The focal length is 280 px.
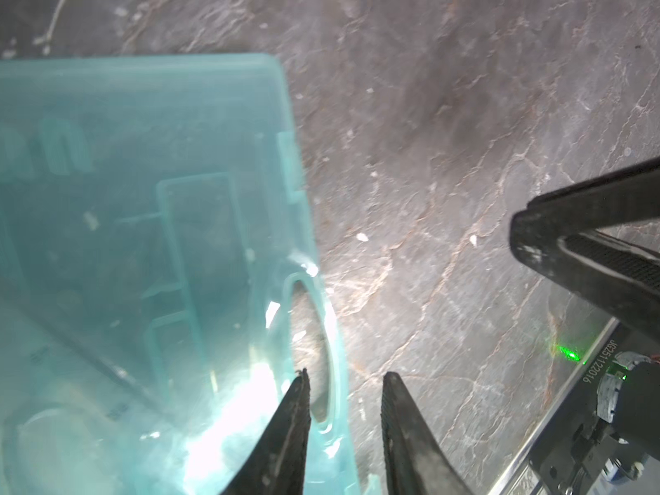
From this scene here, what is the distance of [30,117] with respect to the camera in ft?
0.34

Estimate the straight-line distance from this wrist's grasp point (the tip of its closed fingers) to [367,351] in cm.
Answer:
6.3

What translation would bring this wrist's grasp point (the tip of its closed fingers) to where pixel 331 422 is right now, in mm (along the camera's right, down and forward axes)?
(-5, 43, 58)

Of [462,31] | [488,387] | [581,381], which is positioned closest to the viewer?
[462,31]

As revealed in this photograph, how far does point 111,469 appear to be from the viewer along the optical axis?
126 mm

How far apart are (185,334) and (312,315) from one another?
5.7 centimetres

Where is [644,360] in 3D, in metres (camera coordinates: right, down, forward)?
(0.254, 0.086, 0.211)

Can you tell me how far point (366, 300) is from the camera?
0.15 meters

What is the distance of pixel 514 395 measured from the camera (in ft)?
0.66

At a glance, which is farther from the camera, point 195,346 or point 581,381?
point 581,381

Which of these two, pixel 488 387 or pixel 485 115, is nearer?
pixel 485 115

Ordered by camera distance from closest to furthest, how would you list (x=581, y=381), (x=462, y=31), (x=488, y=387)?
(x=462, y=31) → (x=488, y=387) → (x=581, y=381)

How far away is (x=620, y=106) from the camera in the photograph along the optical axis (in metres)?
0.20

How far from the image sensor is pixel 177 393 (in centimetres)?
13.0

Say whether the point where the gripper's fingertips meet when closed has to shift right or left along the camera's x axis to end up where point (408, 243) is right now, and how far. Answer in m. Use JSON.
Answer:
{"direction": "right", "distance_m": 0.040}

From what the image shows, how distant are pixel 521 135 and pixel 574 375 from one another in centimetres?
18.9

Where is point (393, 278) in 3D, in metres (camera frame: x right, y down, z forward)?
(0.037, 0.016, 0.157)

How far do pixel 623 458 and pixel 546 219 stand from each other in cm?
32.1

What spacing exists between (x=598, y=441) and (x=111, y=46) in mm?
384

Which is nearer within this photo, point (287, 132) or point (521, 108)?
point (287, 132)

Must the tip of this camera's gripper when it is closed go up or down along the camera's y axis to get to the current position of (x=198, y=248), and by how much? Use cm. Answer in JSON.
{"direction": "up", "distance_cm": 4.7}

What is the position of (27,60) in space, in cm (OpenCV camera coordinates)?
(-10.6, -6.2, 10.1)

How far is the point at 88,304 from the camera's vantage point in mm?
116

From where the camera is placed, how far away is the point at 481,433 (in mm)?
193

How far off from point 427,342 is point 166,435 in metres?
0.14

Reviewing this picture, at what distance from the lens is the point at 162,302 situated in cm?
12.3

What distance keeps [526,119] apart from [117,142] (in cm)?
22.7
